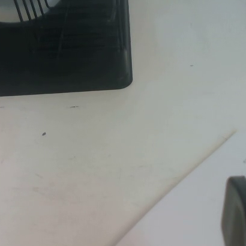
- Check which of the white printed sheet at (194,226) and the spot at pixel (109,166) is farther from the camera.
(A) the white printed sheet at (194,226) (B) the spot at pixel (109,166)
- B
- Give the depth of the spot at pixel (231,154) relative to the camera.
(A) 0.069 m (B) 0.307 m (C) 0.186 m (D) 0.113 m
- B
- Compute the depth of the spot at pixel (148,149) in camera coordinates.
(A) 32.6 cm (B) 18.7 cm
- A
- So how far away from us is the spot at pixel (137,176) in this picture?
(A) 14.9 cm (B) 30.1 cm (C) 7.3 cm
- B
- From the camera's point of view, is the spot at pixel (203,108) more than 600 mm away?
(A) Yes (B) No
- B
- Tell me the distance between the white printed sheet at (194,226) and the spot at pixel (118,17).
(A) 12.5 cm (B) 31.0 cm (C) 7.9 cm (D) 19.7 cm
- B
